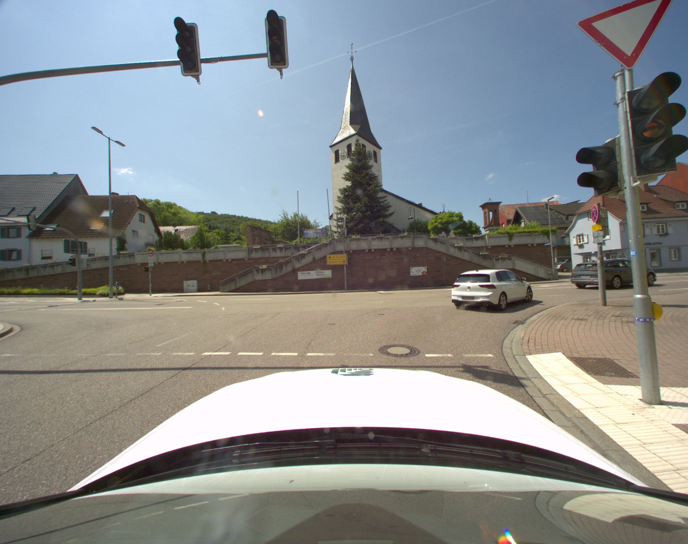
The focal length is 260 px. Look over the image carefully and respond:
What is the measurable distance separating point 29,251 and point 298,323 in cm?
4644

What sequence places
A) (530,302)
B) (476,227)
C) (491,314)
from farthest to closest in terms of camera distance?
(476,227) > (530,302) > (491,314)

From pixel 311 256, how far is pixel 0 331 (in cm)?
2026

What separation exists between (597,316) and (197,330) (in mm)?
11037

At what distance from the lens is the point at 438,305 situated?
10.6 m

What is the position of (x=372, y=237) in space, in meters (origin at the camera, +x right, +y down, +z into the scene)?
(2.34, -3.33, 26.04)

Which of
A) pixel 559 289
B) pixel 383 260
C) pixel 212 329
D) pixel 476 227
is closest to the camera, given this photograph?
pixel 212 329

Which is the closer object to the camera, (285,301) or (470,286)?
(470,286)

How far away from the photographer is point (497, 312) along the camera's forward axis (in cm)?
870

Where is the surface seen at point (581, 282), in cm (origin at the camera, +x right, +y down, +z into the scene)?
(1316, 67, 1457)

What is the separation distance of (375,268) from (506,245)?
603 inches

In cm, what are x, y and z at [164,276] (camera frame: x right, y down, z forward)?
(-2103, 62, 2931)

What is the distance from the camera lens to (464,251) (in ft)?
85.9

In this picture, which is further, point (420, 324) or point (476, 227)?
point (476, 227)

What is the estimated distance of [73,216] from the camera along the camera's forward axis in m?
34.9

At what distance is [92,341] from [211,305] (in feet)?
24.8

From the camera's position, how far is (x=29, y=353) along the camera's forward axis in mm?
5326

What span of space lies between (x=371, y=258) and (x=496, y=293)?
712 inches

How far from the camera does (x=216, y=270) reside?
2963 centimetres

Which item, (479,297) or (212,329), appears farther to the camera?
(479,297)

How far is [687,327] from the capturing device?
5262mm

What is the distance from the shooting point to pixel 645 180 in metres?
2.66

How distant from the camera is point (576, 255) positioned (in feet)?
112
